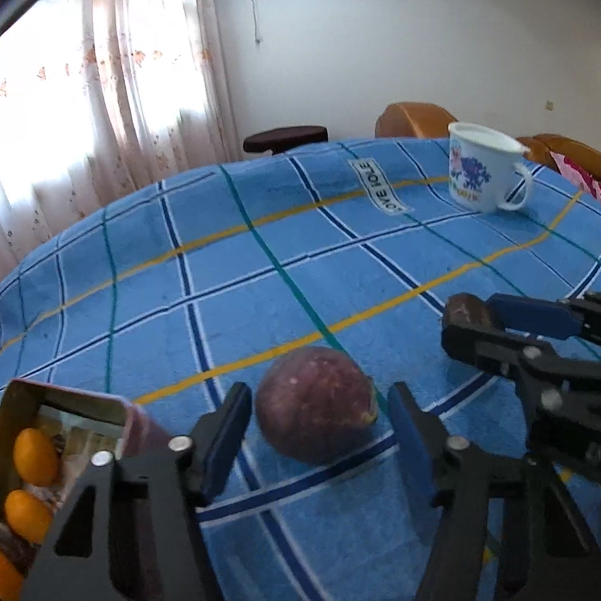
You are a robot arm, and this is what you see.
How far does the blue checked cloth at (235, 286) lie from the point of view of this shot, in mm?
It's about 213 millimetres away.
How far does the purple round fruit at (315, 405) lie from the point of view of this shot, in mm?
It's about 99 millimetres away.
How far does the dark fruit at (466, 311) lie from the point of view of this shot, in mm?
It's about 124 millimetres away.
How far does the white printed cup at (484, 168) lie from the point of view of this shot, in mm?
It's about 243 millimetres away.
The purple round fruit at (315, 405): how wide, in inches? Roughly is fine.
2 inches
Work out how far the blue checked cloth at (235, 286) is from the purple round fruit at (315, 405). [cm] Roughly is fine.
approx 14 centimetres
